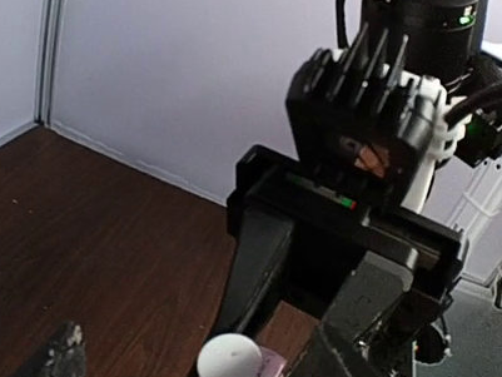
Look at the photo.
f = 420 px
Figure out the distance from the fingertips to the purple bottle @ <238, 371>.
around 0.012 meters

